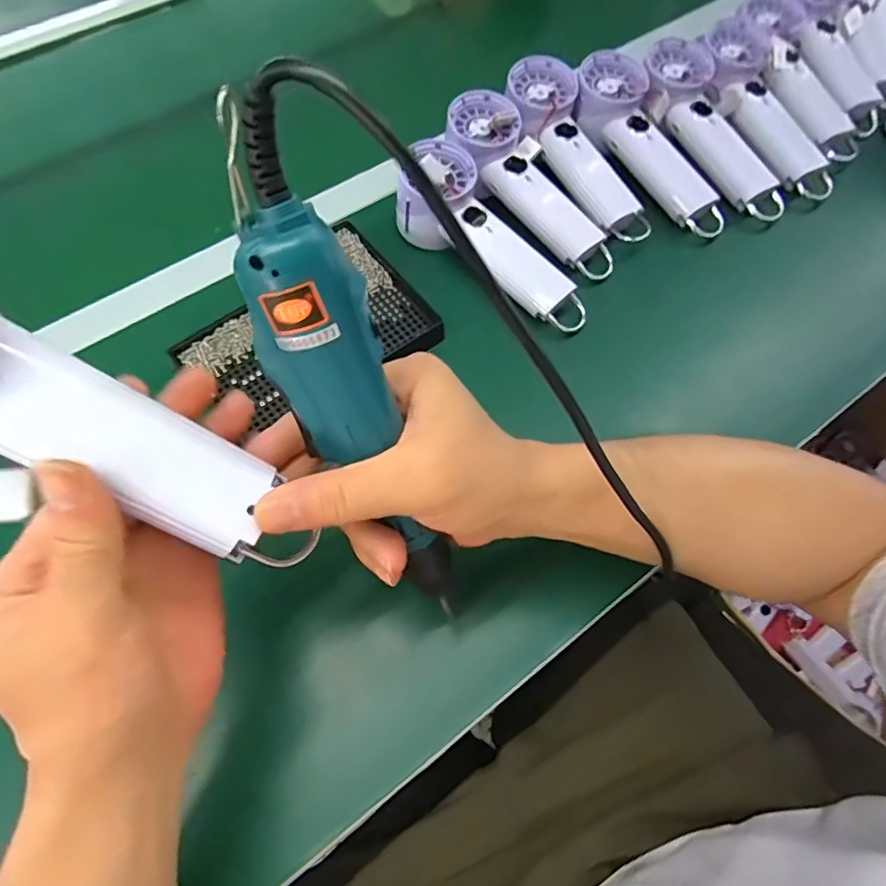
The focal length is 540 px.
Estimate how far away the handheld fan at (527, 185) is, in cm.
47.6
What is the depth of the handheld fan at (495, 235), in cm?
44.9
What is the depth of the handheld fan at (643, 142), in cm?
49.5
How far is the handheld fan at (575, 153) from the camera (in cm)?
48.7
